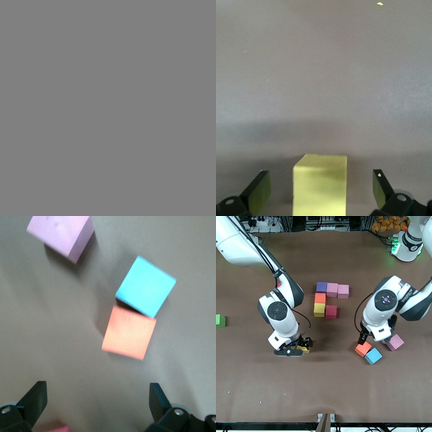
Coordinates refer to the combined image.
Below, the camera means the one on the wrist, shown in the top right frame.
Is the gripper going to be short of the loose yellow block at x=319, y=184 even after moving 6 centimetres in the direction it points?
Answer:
no
